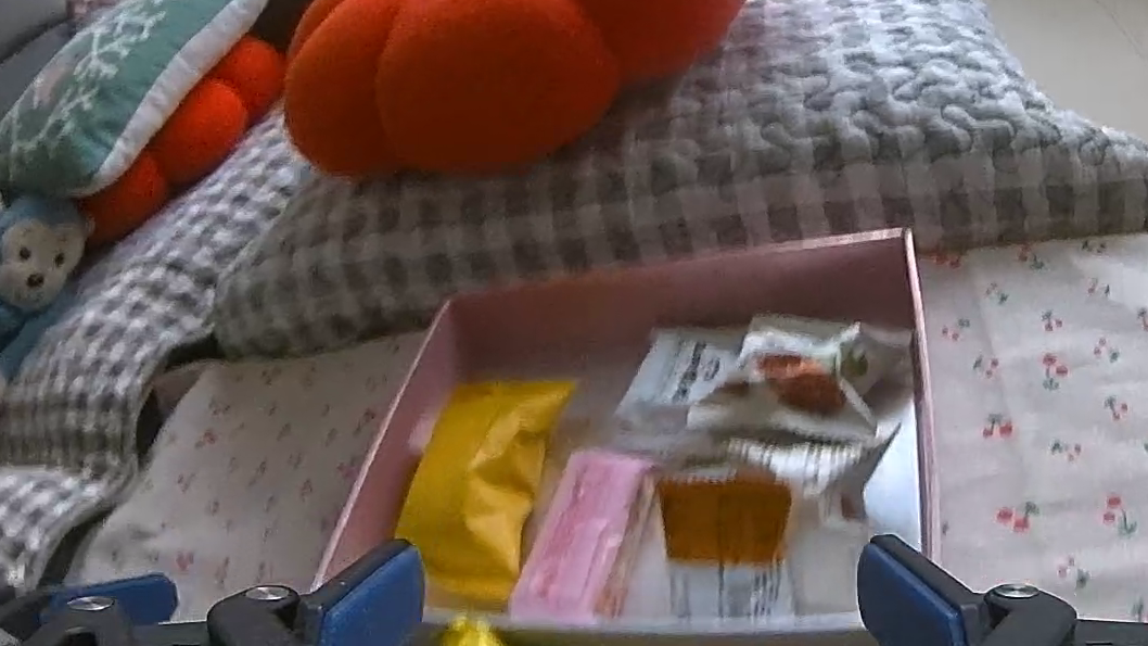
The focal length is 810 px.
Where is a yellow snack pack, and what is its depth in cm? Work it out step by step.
Location: (474, 485)
Edge pixels: (419, 463), (535, 498)
Size in the image = √((535 − 419)² + (498 − 463)²) = 121 px
Real size ≈ 5.5 cm
Depth = focal length × real size / size in the image = 810 × 5.5 / 121 = 36.8 cm
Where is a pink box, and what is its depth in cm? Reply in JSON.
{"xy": [588, 328], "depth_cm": 42.9}
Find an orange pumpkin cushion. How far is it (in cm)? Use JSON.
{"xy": [498, 24], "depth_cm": 39.7}
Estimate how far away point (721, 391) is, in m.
0.324
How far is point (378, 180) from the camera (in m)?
0.520
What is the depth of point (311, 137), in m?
0.478
